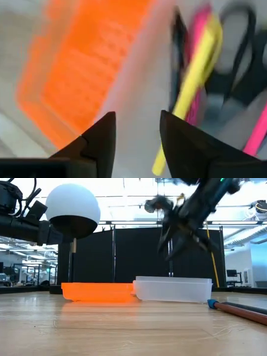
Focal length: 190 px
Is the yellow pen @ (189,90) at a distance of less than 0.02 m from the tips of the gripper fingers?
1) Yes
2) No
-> 2
